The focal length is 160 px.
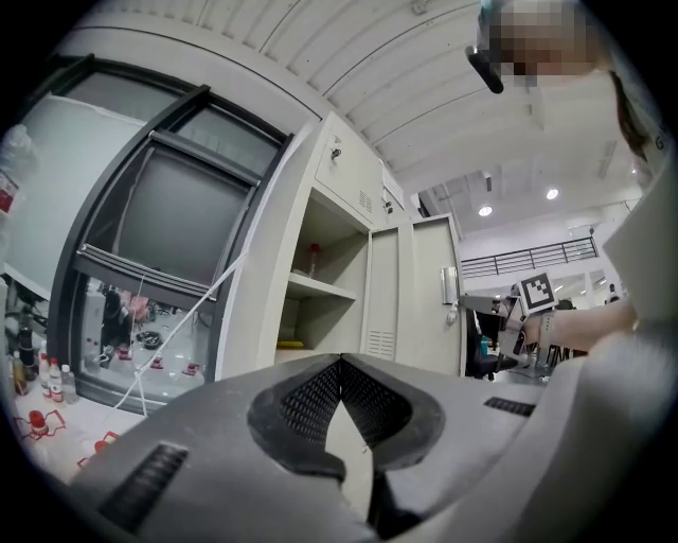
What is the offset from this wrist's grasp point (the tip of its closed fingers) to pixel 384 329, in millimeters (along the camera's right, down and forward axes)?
(111, 106, 294)

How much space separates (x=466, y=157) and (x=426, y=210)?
386.0 centimetres

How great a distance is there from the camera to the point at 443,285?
0.354m

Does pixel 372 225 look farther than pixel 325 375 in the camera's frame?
Yes

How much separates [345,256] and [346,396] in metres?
0.535

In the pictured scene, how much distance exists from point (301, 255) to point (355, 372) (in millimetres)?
705

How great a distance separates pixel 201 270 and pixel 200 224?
11.56 inches

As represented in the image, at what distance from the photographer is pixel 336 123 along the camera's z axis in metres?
0.511

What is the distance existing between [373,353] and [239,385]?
405 millimetres

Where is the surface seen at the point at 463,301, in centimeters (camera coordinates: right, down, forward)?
(25.9, 6.7, 28.2)

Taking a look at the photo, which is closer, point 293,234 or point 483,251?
point 293,234

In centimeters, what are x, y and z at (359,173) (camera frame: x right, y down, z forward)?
(7.6, -36.3, 54.6)

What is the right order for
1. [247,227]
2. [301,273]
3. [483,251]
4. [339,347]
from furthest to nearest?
[483,251] → [247,227] → [301,273] → [339,347]

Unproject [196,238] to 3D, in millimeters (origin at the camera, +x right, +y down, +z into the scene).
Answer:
(-859, -190, 763)

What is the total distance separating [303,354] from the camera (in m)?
0.464

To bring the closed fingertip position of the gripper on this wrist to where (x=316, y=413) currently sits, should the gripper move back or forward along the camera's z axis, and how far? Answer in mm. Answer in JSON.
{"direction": "back", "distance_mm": 40}

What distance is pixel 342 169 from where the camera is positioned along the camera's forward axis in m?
0.476

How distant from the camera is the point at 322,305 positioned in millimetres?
614

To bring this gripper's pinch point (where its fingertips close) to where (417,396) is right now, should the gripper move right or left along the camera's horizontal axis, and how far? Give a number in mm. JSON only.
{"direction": "right", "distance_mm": 23}

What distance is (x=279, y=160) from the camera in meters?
1.078

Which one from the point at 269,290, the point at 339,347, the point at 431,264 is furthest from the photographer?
the point at 339,347

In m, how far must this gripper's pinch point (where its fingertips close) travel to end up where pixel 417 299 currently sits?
0.334

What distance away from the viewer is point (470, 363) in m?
1.154

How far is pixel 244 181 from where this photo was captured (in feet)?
3.073

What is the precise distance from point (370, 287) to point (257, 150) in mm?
1562

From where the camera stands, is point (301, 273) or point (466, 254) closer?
point (301, 273)

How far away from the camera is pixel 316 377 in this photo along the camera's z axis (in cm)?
7.5
